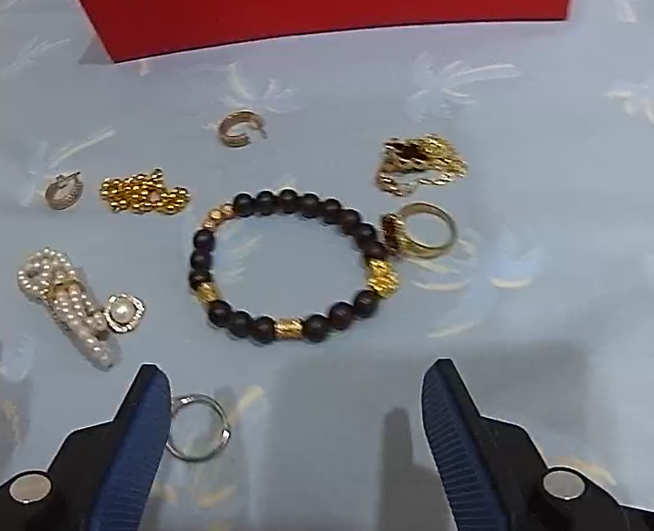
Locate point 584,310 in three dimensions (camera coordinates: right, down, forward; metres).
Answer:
(0.076, 0.014, 0.155)

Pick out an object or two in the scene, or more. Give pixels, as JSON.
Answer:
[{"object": "gold ring", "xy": [428, 228]}, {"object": "gold chain", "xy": [143, 193]}, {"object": "silver ring", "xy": [195, 425]}, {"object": "pearl bracelet", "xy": [67, 305]}, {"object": "black bead bracelet", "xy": [285, 263]}]

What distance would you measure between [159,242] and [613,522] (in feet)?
0.565

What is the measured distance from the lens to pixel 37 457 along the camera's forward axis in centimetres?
15.8

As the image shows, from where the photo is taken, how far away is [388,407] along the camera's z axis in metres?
0.151

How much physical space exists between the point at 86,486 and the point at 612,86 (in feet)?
0.747

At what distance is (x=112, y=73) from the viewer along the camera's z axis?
27.4 cm

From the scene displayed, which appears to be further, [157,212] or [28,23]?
[28,23]

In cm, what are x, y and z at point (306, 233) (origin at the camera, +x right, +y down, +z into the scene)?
(-0.7, -1.1, 19.0)

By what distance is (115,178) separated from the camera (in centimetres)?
22.1

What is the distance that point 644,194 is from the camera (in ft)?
0.567

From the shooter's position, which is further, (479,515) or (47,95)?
(47,95)

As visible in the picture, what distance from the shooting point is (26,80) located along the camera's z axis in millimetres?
292

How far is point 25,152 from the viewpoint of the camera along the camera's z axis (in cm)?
24.9

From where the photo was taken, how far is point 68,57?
29.5cm

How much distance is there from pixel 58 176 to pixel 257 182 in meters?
0.098

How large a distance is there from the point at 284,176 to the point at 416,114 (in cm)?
5.7

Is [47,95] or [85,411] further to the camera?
[47,95]
